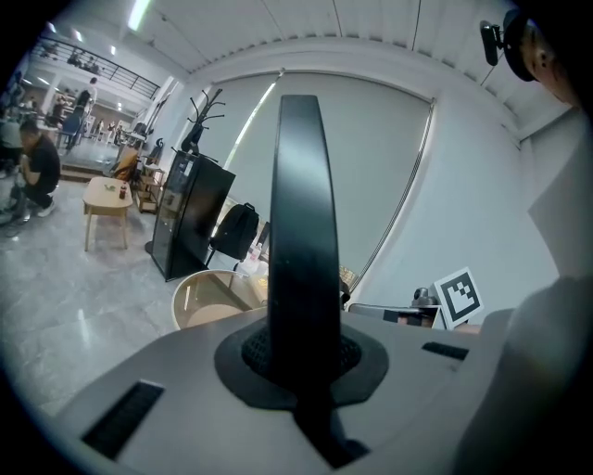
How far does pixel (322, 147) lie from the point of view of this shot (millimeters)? approx. 72 mm
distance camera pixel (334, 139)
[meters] approx. 1.172 m
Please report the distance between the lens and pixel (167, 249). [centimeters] approx. 96.4 cm
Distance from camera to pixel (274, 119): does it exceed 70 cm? yes
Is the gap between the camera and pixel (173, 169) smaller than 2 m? yes
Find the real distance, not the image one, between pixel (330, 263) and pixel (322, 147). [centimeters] approx. 6.5 cm
